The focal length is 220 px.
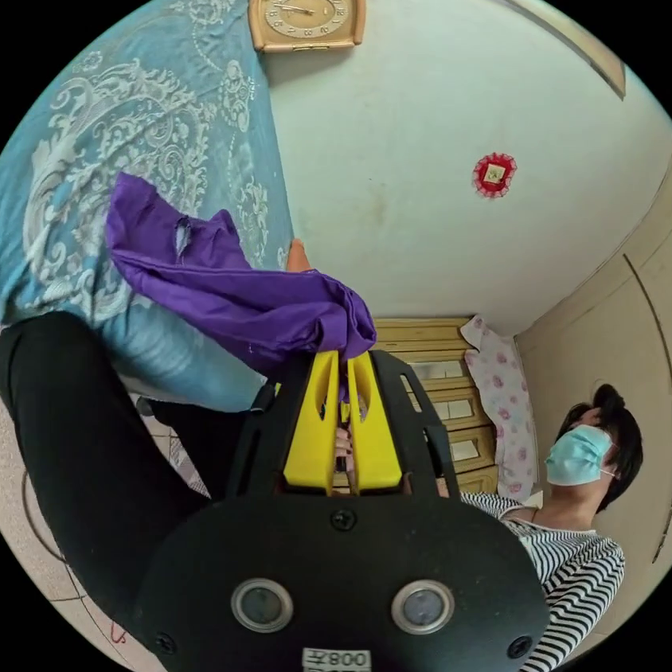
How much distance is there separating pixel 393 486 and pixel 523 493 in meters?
2.26

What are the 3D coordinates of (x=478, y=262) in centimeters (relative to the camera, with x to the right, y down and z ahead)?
(109.1, -58.2, 146.4)

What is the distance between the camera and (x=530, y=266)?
1.40 m

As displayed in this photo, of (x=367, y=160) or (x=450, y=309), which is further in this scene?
(x=450, y=309)

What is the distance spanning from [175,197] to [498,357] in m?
2.48

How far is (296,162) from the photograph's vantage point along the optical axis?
90.6cm

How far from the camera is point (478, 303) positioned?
76.32 inches

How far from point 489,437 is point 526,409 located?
0.47 meters

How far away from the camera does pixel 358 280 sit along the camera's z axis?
1726mm

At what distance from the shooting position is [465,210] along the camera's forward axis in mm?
1100

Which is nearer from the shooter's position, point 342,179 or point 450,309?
point 342,179

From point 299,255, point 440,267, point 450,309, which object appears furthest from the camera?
point 450,309

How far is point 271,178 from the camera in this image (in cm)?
77.3

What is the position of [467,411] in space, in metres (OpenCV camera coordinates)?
(1.156, 0.647, 1.682)

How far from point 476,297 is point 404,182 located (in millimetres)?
1362

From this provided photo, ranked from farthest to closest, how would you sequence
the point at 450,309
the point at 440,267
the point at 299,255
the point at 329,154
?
the point at 450,309 > the point at 440,267 > the point at 299,255 > the point at 329,154

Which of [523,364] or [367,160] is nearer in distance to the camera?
[367,160]

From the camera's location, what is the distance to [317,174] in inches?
38.37

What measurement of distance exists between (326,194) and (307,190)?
0.10 metres

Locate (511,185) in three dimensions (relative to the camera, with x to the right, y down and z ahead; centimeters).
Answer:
(100.2, -89.5, 87.9)

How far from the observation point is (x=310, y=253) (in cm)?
146.6

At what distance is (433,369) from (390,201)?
145.2 centimetres

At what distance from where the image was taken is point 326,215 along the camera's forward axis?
120.6 cm
